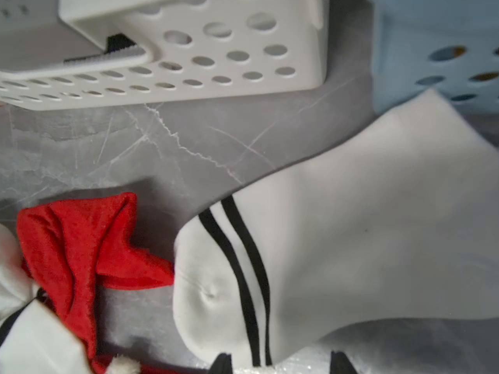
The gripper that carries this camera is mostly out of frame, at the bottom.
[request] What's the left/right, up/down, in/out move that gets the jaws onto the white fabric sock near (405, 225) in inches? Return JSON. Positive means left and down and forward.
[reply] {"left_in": -2.3, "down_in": -1.3, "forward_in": 1.7}
